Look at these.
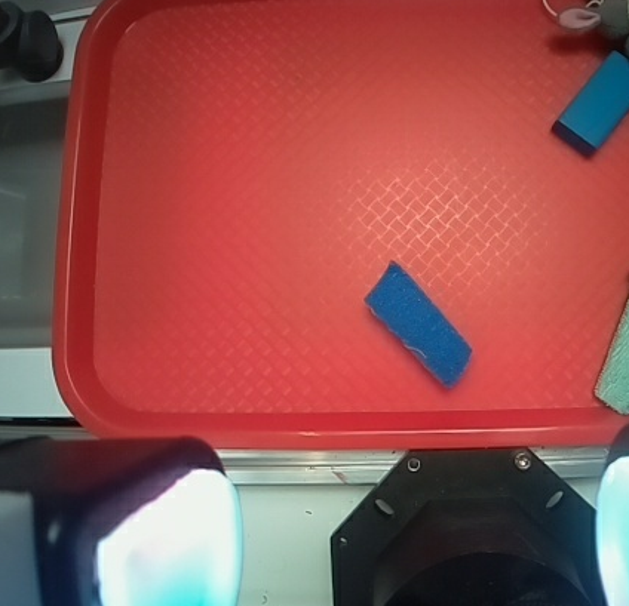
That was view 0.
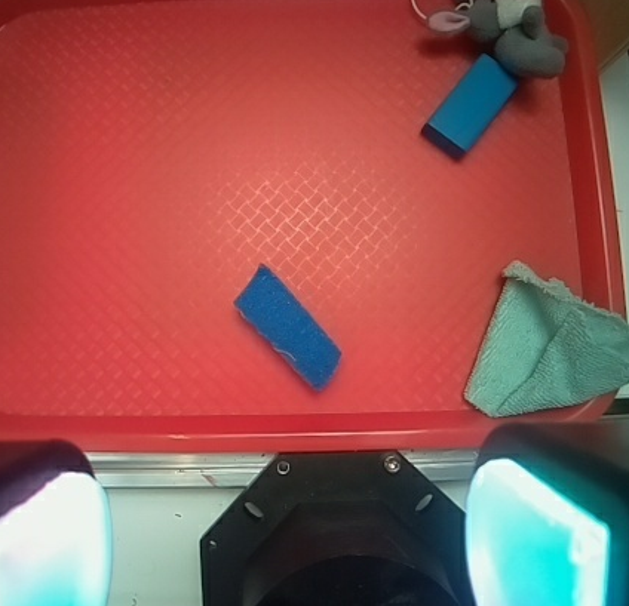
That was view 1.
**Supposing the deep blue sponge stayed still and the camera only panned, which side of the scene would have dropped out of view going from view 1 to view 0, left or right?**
Right

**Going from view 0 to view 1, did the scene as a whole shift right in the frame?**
No

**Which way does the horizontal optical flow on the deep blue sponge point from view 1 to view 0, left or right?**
Right

